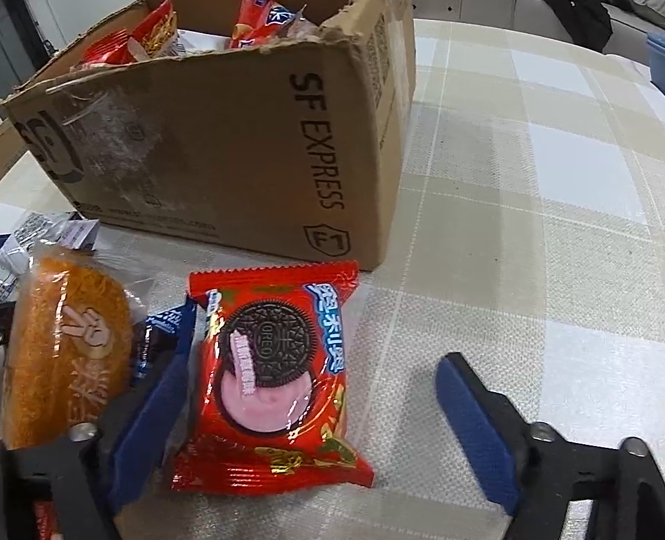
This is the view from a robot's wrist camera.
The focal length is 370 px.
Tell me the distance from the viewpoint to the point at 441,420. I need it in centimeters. 12.3 centimetres.
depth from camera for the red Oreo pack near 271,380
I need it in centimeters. 11.1 centimetres.
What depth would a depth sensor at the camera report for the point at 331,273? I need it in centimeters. 13.9 centimetres.
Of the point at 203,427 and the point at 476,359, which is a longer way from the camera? The point at 476,359.
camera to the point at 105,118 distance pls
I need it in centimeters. 11.5 centimetres.
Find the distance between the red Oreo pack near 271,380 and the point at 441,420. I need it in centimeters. 6.4 centimetres.
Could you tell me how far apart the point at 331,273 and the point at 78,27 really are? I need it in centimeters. 284.5 centimetres.
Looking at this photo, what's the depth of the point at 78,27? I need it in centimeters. 165.5 centimetres.
